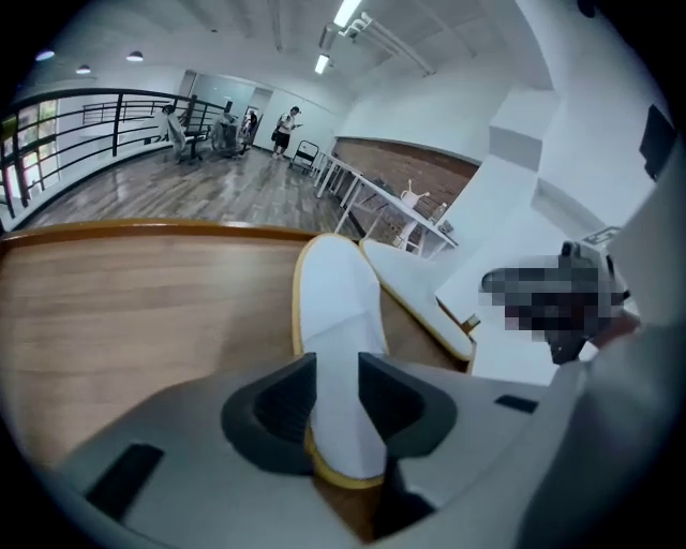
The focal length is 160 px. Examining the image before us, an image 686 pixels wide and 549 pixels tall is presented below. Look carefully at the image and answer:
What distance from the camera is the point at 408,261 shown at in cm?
27.3

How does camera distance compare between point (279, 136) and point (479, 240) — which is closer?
point (479, 240)

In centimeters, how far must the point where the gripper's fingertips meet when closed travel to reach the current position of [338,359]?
1.4

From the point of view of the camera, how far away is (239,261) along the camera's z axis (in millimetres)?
147

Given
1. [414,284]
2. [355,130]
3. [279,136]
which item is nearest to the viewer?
[414,284]

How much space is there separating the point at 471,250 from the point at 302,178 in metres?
3.781

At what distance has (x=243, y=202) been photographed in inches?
58.51

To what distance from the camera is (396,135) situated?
1789mm

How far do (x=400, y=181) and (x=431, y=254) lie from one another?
132.6cm

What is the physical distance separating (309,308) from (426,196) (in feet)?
5.924

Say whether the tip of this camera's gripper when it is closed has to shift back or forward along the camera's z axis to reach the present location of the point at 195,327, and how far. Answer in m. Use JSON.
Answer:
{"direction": "back", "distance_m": 0.023}

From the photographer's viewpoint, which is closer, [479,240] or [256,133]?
[479,240]

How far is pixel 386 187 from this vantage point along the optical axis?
1.114 metres

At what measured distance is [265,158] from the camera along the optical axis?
3.536m

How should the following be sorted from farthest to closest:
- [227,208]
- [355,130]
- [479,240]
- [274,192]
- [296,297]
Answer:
[355,130]
[274,192]
[227,208]
[479,240]
[296,297]

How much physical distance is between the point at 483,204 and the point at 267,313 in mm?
1337

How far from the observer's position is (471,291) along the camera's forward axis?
852 millimetres

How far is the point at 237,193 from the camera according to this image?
156.2 cm

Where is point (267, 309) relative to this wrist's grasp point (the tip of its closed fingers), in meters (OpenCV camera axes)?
(-0.069, -0.024, 0.018)

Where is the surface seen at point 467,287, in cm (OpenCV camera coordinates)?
(81.9, 8.6, 87.0)

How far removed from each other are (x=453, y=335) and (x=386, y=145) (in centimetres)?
299.3

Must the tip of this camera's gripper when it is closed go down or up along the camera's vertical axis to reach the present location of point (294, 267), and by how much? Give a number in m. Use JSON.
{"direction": "up", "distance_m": 0.061}

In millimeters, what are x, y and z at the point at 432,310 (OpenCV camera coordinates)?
(150, 58, 236)

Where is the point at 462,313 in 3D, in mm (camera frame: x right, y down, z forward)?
(787, 252, 873)

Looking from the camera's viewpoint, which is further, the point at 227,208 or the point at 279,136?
the point at 279,136

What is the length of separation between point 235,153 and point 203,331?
375.1 cm

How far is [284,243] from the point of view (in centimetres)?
20.4
